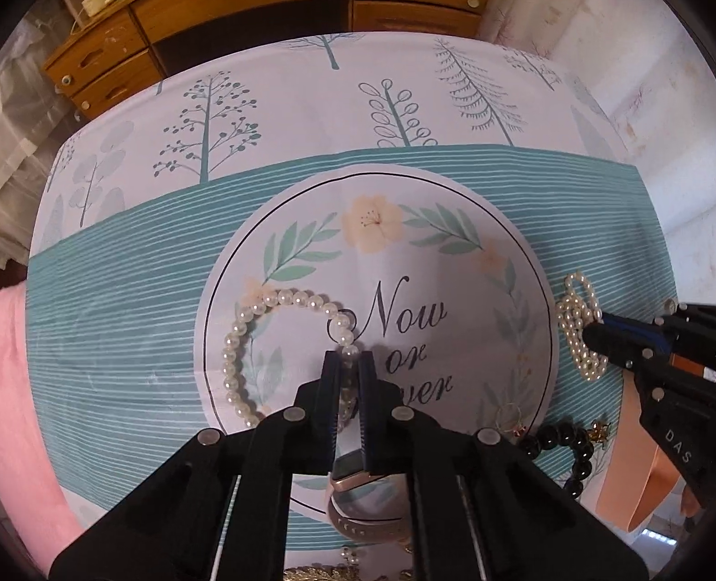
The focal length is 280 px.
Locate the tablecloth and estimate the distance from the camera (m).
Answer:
(448, 215), 0.146 m

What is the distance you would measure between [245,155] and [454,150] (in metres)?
0.13

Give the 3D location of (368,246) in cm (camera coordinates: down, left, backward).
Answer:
(-2.2, -0.5, -14.1)

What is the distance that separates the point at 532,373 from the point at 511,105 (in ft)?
0.67

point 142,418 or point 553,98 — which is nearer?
point 142,418

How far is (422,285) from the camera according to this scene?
13.8cm

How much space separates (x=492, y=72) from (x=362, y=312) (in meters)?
0.25

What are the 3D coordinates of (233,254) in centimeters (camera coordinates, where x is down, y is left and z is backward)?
(-1.9, 6.6, -13.7)

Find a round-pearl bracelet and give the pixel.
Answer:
(262, 310)

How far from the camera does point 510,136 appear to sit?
0.528 ft

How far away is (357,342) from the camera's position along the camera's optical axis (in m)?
0.13

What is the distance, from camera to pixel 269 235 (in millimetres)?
140

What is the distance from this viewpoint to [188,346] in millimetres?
127

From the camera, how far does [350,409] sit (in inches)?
4.96

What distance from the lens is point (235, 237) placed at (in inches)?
5.46

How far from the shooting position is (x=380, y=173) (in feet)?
0.49

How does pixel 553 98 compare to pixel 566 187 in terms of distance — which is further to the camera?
pixel 553 98

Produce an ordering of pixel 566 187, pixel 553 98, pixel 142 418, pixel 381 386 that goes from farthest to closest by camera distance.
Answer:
pixel 553 98
pixel 566 187
pixel 142 418
pixel 381 386

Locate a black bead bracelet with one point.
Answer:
(563, 440)

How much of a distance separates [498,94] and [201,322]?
0.27m
